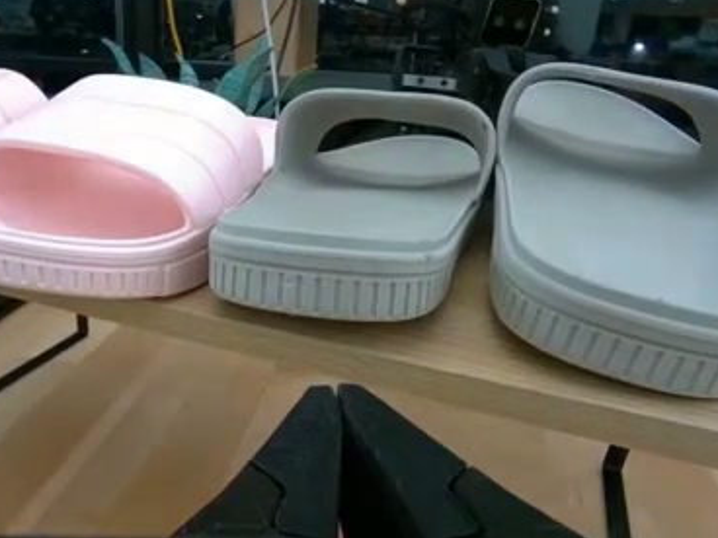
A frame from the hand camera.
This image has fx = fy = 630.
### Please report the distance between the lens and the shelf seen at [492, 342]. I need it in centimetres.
23.1 centimeters

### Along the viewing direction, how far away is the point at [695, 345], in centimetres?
20.2 centimeters

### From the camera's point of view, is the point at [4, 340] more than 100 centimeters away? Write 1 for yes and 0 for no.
0

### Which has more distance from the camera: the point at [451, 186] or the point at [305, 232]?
the point at [451, 186]

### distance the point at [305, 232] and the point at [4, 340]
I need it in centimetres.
38.9 centimeters

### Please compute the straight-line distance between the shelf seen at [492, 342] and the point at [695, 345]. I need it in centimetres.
6.0 centimeters

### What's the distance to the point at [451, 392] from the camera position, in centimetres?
21.3 centimeters

